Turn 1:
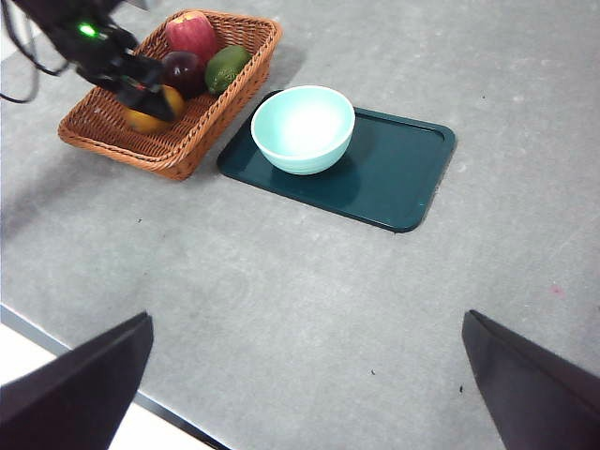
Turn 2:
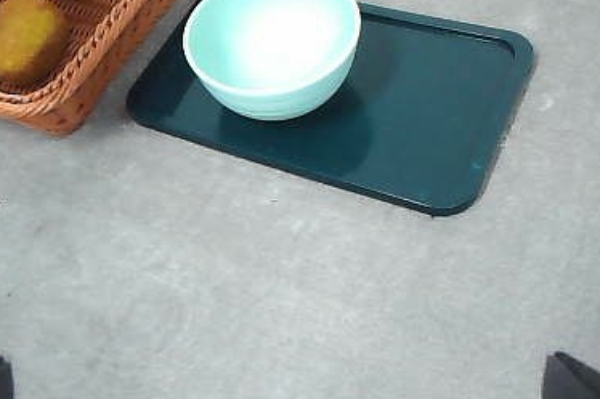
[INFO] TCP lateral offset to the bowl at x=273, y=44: left by 0.3 centimeters
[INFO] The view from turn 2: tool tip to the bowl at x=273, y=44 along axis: 43.0 centimeters
